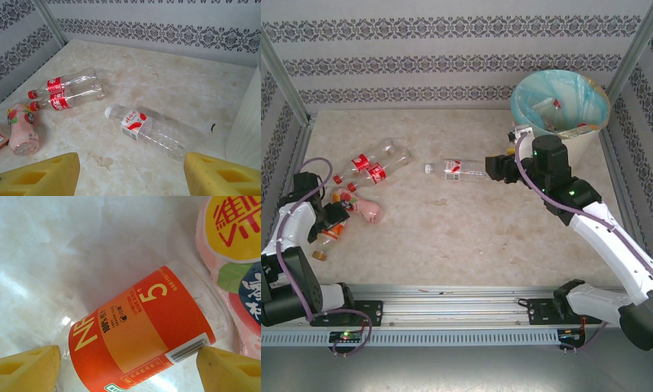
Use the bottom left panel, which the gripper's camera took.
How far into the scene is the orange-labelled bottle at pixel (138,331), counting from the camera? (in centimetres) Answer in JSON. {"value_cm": 8.8}
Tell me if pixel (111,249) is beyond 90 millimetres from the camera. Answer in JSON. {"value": true}
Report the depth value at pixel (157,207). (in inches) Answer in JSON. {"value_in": 5.0}
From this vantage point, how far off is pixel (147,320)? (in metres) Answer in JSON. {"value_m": 0.087}
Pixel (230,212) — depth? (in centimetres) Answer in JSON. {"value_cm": 8.3}
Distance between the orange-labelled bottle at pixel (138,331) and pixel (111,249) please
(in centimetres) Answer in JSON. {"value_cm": 7.4}
